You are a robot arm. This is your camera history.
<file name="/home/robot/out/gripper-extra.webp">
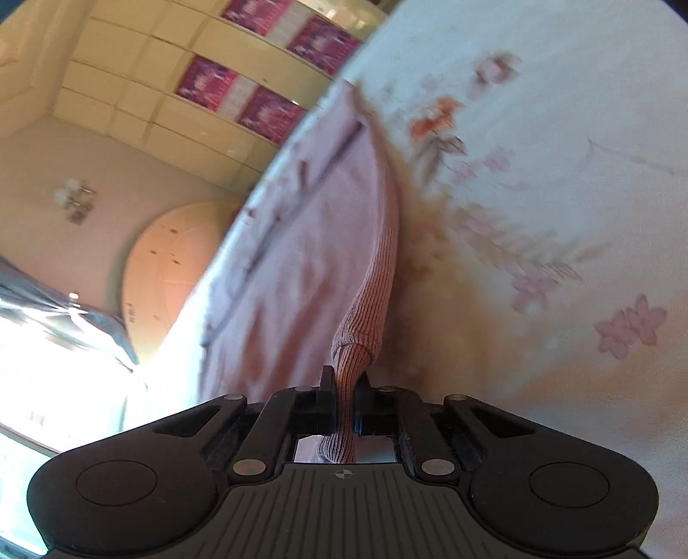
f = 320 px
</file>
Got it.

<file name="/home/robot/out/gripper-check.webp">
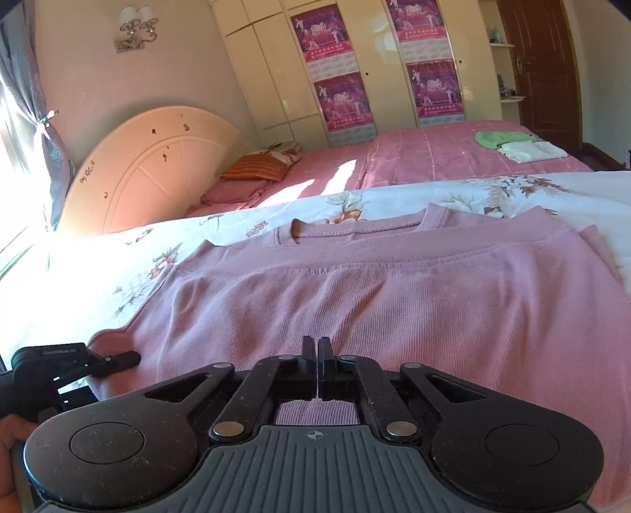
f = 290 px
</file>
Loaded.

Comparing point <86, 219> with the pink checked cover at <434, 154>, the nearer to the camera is point <86, 219>.
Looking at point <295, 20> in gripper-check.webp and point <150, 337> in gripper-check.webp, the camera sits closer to point <150, 337> in gripper-check.webp.
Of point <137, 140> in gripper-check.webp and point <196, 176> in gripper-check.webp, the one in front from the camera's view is point <137, 140> in gripper-check.webp.
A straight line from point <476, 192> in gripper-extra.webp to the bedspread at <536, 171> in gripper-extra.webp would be 4 centimeters long.
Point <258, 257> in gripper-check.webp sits 34 centimeters from the camera.
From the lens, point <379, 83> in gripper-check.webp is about 191 centimeters away.
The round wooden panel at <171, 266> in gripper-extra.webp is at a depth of 171 centimeters.
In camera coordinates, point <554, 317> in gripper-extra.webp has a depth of 11 centimeters.
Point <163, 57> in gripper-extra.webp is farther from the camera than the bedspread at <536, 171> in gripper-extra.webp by 157 centimeters.
